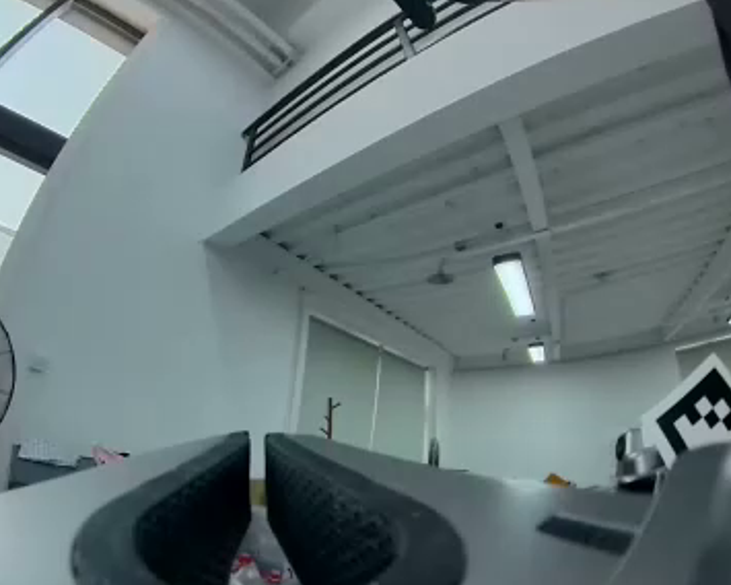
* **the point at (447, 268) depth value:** 2.6m
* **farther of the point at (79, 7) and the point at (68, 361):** the point at (79, 7)
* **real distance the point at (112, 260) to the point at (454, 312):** 4.1m
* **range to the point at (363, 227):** 2.7m
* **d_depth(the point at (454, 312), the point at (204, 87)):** 2.0m
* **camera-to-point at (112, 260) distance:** 1.6m
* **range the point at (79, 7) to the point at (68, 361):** 3.9m
